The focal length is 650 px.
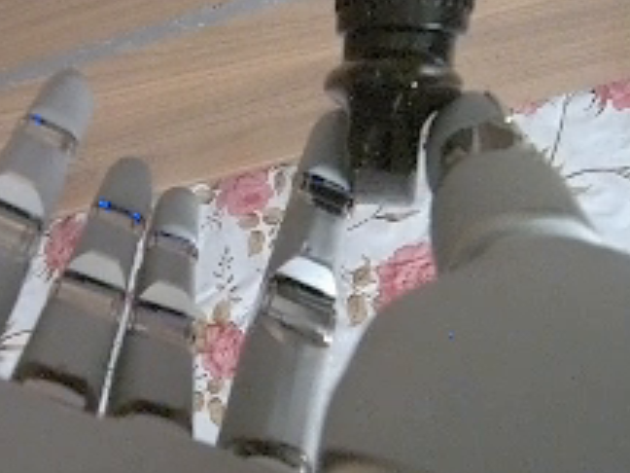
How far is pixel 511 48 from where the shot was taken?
0.564 metres

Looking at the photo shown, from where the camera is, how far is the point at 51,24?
0.400 meters

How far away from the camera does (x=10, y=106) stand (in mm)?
471

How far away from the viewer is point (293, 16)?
453 mm

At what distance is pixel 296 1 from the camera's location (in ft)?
1.452

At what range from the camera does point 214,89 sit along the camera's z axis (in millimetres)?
515

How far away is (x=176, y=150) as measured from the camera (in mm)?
593

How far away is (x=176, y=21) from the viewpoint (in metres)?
0.428
